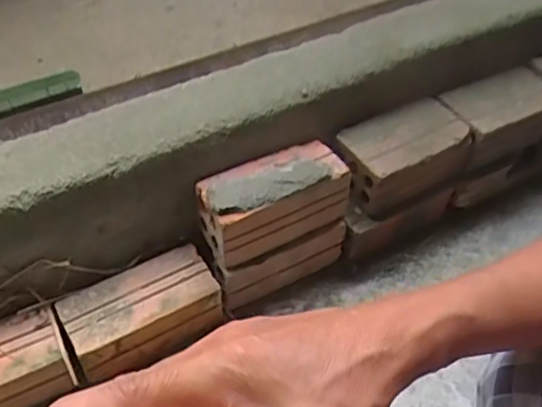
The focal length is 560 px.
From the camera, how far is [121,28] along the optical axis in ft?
2.788

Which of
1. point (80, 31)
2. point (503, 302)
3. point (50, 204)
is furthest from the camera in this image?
point (80, 31)

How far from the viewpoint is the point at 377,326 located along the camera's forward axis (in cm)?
23.3

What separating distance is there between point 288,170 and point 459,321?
0.427 m

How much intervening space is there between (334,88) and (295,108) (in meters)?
0.071

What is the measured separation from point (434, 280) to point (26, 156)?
0.542 m

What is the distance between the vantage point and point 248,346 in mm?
218

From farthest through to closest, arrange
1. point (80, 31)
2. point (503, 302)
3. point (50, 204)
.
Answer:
point (80, 31) > point (50, 204) > point (503, 302)

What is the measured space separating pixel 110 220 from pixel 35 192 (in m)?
0.085

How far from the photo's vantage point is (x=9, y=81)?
2.570 ft

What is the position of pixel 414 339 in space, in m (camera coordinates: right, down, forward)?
(0.059, 0.056, 0.229)

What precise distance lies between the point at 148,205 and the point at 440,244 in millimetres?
423

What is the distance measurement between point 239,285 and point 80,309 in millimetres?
180

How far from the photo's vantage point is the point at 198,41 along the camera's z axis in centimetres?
84.8

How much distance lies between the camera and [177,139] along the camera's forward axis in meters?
0.620

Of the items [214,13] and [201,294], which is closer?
[201,294]

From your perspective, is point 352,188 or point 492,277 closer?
point 492,277

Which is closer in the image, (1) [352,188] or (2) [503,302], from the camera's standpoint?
(2) [503,302]

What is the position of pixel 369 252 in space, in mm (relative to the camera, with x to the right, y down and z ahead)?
(132, 66, 754)

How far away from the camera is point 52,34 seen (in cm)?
85.3

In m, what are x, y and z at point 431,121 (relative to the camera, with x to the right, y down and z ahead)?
(0.218, -0.111, 0.764)

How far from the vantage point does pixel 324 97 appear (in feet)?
2.287

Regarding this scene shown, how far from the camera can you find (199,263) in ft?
2.149
